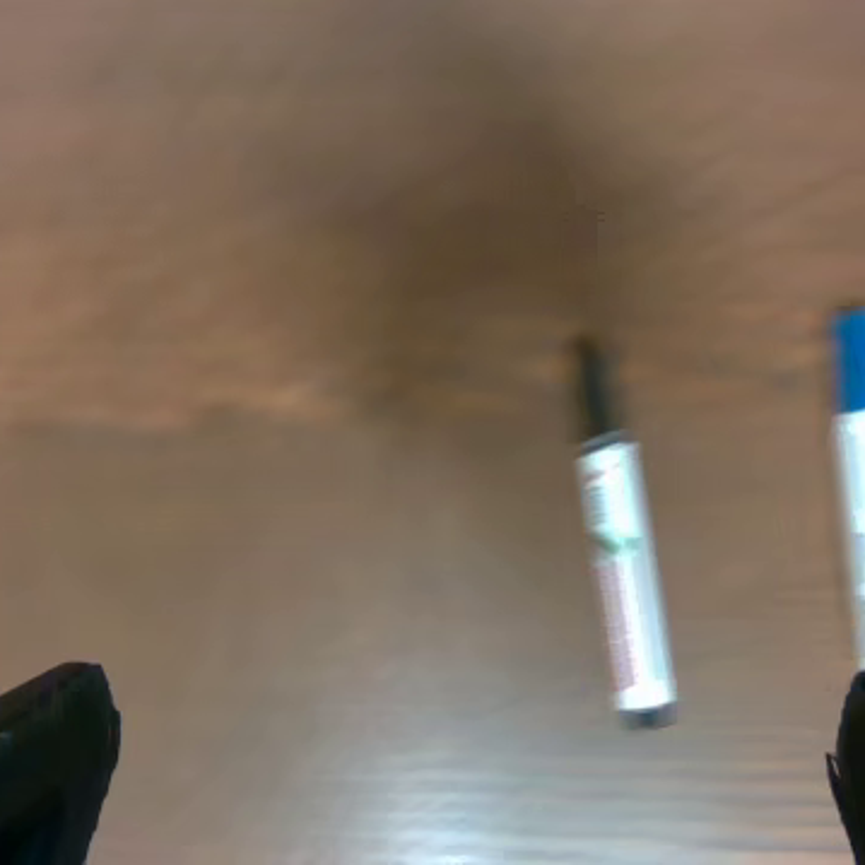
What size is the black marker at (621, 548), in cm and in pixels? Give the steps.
Physical span ≈ 14.8 cm
Endpoints: (587, 337), (650, 727)
Span in pixels = sqrt((650 - 587)^2 + (727 - 337)^2) = 395 px
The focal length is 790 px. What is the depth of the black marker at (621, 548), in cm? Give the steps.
Distance = focal length * physical span / span in pixels = 790 * 14.8 / 395 = 29.6 cm
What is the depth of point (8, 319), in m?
0.327
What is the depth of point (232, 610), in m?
0.300
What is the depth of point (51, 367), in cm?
32.2
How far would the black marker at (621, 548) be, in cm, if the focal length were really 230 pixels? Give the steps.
Distance = focal length * physical span / span in pixels = 230 * 14.8 / 395 = 8.6 cm
